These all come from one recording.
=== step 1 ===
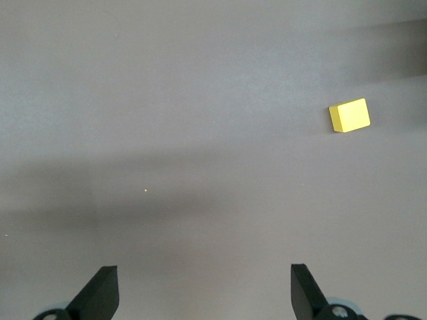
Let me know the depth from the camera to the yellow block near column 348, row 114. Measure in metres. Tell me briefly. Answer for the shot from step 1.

About 0.507 metres.

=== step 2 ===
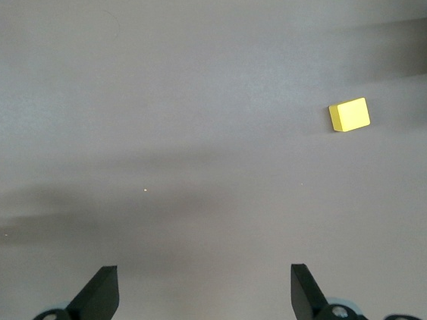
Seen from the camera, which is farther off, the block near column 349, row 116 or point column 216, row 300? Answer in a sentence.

I'd go with point column 216, row 300.

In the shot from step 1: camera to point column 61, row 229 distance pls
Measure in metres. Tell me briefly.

Close to 0.617 metres.

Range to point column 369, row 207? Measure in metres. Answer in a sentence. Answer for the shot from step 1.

I'd estimate 0.573 metres.

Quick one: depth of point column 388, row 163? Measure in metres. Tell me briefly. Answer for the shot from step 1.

0.559 metres, roughly.

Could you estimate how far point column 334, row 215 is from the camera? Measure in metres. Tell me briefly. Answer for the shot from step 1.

About 0.579 metres.

